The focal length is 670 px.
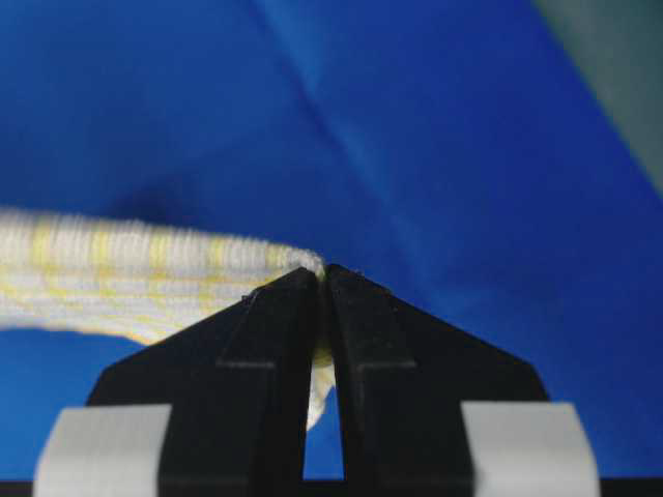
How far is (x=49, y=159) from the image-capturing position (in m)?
0.329

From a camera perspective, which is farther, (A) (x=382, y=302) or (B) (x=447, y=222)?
(B) (x=447, y=222)

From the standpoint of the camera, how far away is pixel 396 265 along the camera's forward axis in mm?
312

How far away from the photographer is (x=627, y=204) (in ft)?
1.041

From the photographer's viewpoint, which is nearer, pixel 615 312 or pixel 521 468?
pixel 521 468

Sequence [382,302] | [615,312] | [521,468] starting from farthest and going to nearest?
[615,312] → [382,302] → [521,468]

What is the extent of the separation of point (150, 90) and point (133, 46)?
30 millimetres

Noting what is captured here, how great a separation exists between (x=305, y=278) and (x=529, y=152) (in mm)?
223

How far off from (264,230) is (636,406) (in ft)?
0.598

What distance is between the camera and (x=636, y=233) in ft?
1.026

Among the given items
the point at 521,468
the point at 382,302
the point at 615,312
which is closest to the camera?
the point at 521,468

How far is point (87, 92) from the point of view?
341mm

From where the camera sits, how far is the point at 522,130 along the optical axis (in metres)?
0.331

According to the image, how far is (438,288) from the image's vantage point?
309mm

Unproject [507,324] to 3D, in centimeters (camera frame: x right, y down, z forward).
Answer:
(8.1, 3.0, 30.3)

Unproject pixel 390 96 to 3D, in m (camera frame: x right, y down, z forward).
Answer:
(0.032, -0.081, 0.339)

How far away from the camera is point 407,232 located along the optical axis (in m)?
0.317

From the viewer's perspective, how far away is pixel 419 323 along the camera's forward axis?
0.107m

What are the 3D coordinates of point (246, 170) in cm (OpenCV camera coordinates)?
(-3.9, -4.3, 32.7)

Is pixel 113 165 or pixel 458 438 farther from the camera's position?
pixel 113 165

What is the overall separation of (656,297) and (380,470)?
0.877 feet

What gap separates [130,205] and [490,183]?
17.3 cm
